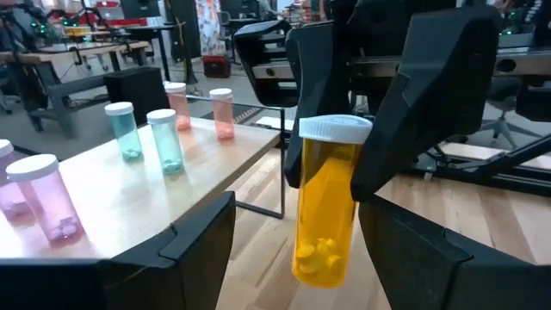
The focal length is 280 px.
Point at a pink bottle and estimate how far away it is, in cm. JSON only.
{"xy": [33, 171], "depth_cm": 17.5}
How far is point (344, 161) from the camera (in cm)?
9.9
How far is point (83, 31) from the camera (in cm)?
291.7
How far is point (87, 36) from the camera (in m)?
2.962
